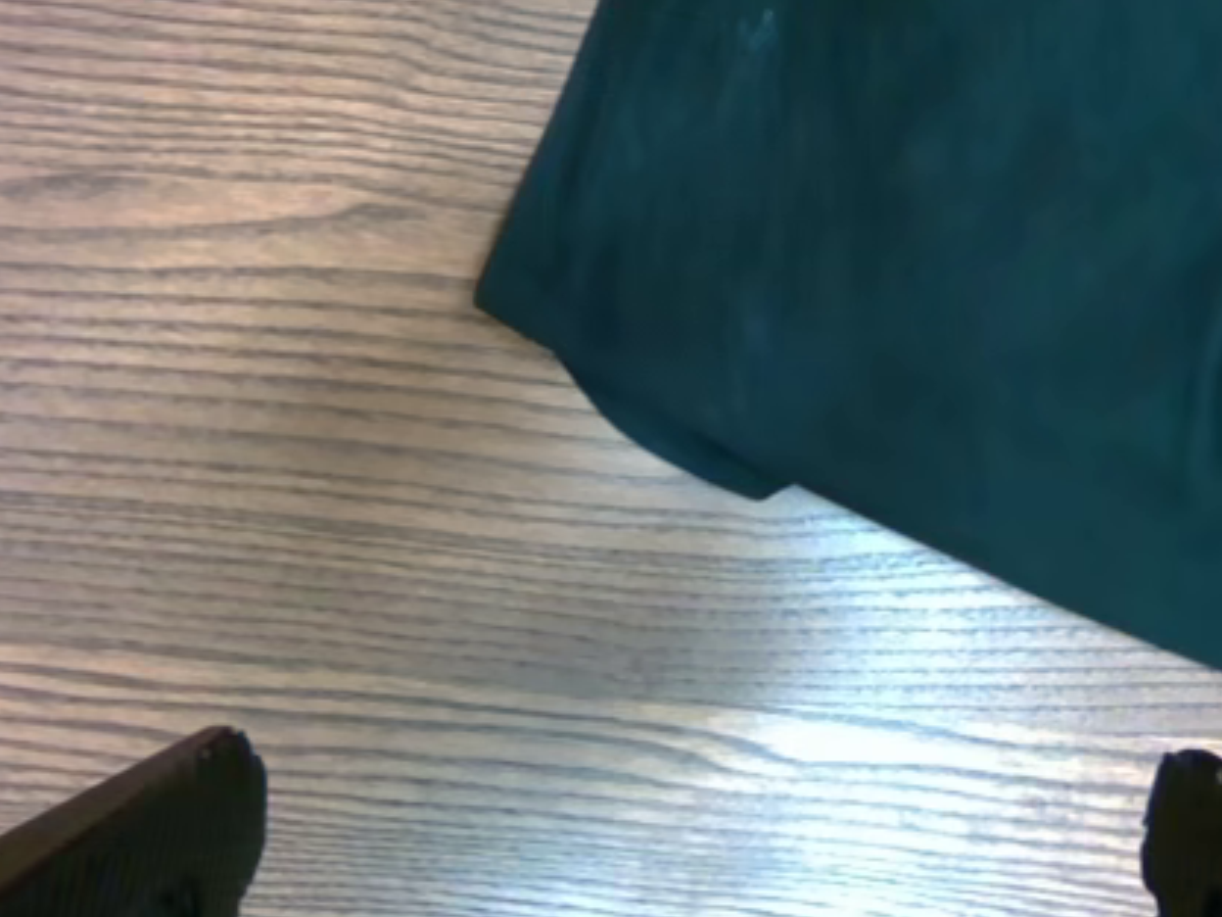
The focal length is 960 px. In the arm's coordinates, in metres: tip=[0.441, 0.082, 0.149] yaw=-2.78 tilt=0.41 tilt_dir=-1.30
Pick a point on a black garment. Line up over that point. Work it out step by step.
Black garment: pixel (1064, 233)
Going straight down, the gripper lands at: (684, 546)
Error right in the image ≈ 0.099 m
Error up in the image ≈ 0.082 m
Image right, in the arm's axes = (cos(yaw), sin(yaw)) = (cos(-2.78), sin(-2.78)) = (-0.935, -0.354)
Image up, in the arm's axes = (-sin(yaw), cos(yaw)) = (0.354, -0.935)
Move = error right × image right + error up × image up = 0.099 × (-0.935, -0.354) + 0.082 × (0.354, -0.935) = (-0.064, -0.112) m
Target = tip + move = (0.441, 0.082) + (-0.064, -0.112) = (0.377, -0.030) m
Length of the move = √((-0.064)² + (-0.112)²) = 0.129 m
Already lined up (within 0.02 m)? 0.129 ≥ 0.02, so no
